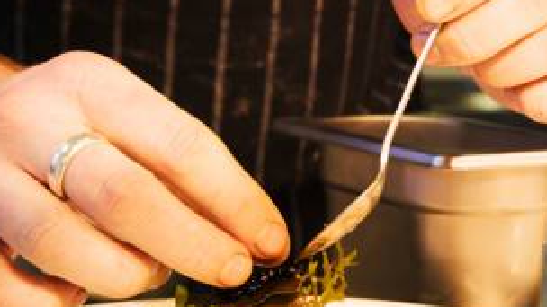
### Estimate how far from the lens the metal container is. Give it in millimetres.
981 mm

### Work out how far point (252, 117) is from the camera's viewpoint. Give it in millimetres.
1295 mm

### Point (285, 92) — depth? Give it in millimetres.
1302 mm

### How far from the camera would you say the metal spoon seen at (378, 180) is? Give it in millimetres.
851 mm

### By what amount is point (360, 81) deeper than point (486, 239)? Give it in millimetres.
374 mm

